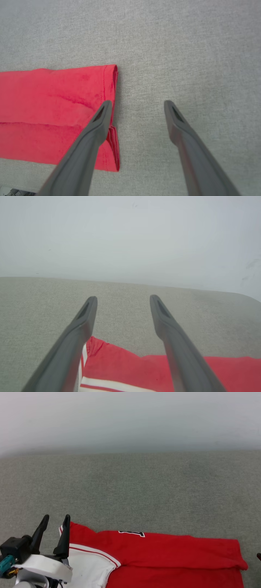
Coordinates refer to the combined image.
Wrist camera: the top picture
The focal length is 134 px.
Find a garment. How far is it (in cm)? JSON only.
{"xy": [43, 109], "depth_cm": 19.1}
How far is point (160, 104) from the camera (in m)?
0.166
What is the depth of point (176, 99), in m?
0.163
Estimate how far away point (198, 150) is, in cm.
6.6
